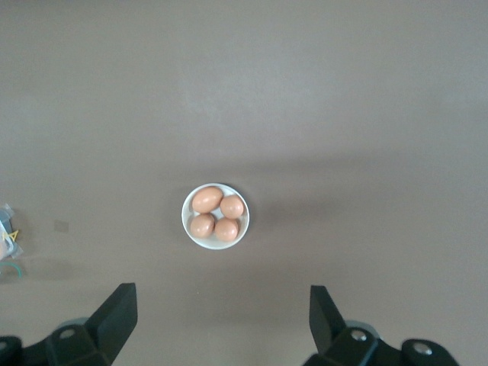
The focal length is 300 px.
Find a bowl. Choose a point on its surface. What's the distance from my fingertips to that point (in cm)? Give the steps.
Where the fingertips would meet: at (226, 291), depth ≈ 16.4 cm
Bowl: at (212, 243), depth ≈ 53.0 cm
Forward = object depth − fingertip depth = 53.0 − 16.4 = 36.6 cm
Right of the fingertips ≈ -4.9 cm
Down from the fingertips ≈ 4.7 cm
Total distance = √(forward² + right² + down²) = √(36.6² + (-4.9)² + 4.7²) = 37.2 cm
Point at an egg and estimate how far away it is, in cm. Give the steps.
Pixel: (207, 198)
Edges: (200, 212), (212, 187)
Size in the image = √((212 − 200)² + (212 − 187)²) = 28 px
True size ≈ 5.0 cm
Distance = focal length × true size ÷ size in the image = 300 × 5.0 ÷ 28 = 53.6 cm
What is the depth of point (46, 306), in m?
0.620
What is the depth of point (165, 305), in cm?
60.5
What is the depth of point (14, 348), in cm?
9.8
